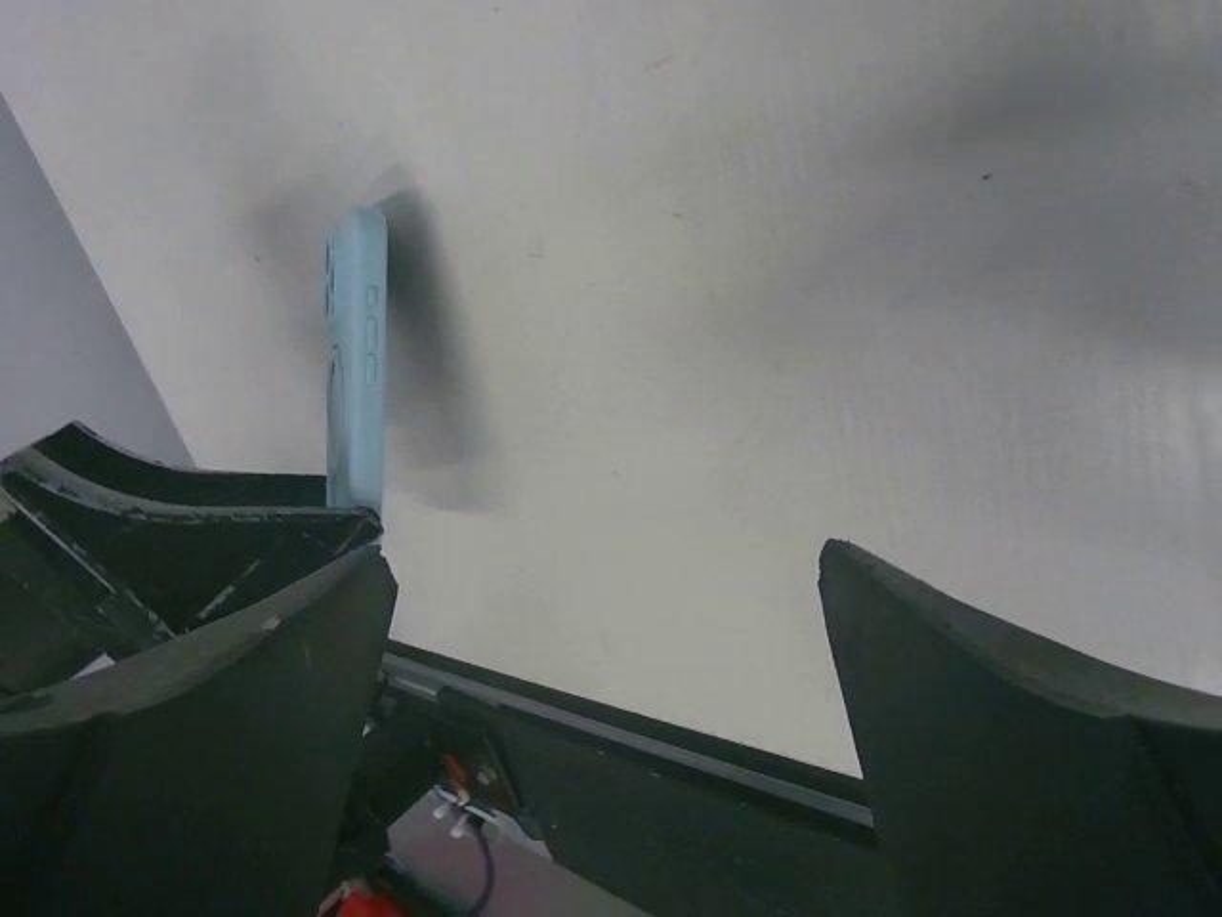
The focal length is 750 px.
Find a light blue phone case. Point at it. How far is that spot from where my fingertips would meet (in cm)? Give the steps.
Where the fingertips would meet: pixel (606, 556), depth ≈ 14.9 cm
Light blue phone case: pixel (358, 243), depth ≈ 28.4 cm
Ahead = object depth - fingertip depth = 28.4 - 14.9 = 13.5 cm
Right of the fingertips ≈ -9.6 cm
Down from the fingertips ≈ -10.4 cm
Total distance = sqrt(ahead^2 + right^2 + down^2) = sqrt(13.5^2 + (-9.6)^2 + (-10.4)^2) = 19.6 cm
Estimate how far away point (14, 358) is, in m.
0.627
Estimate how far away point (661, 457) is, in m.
0.281
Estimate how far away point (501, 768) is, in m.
0.492
